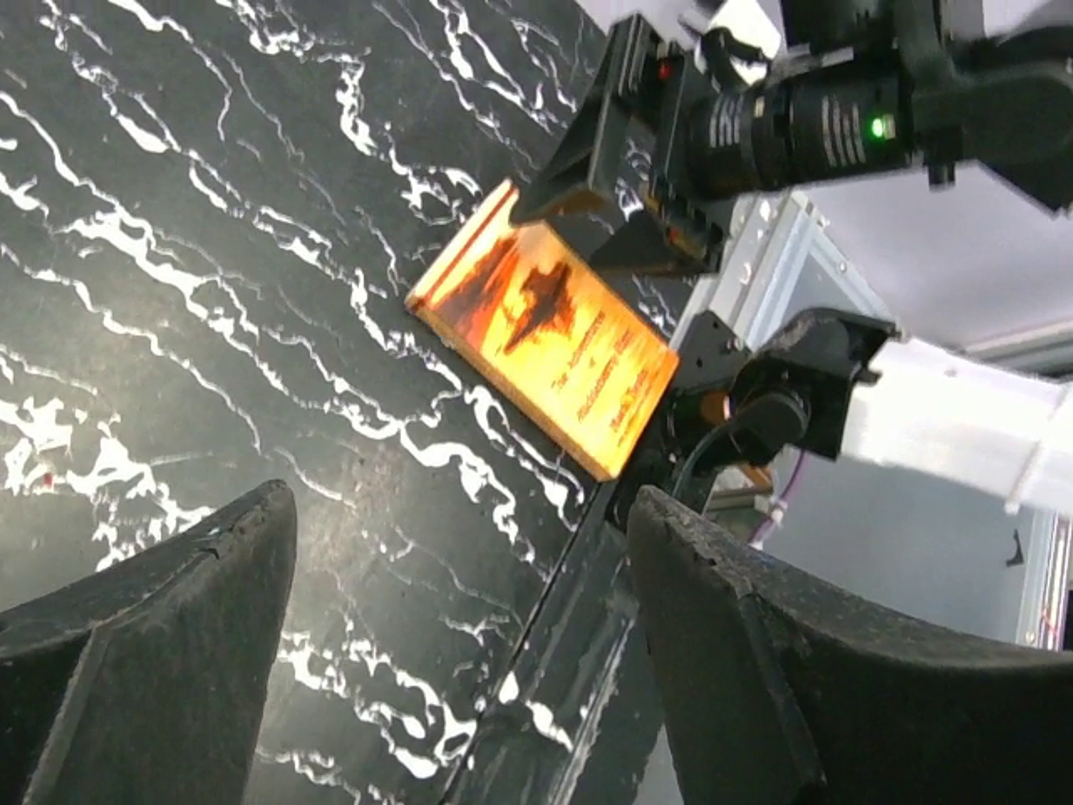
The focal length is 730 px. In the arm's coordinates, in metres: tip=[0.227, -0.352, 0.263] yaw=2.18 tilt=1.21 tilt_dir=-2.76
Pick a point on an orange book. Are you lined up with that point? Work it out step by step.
Orange book: at (515, 302)
Where the gripper would land if it went straight down: (208, 560)
Error right in the picture: about 0.164 m
Error up in the picture: about 0.162 m
Picture right, in the arm's axes = (cos(yaw), sin(yaw)) = (cos(2.18), sin(2.18)) = (-0.572, 0.820)
Picture up, in the arm's axes = (-sin(yaw), cos(yaw)) = (-0.820, -0.572)
Move = error right * picture right + error up * picture up = 0.164 * (-0.572, 0.820) + 0.162 * (-0.820, -0.572) = (-0.227, 0.042) m
Goal = tip + move = (0.227, -0.352) + (-0.227, 0.042) = (0.000, -0.310) m
Length of the move = sqrt((-0.227)^2 + 0.042^2) = 0.231 m
Lined up (within 0.02 m)? 0.231 >= 0.02, so no
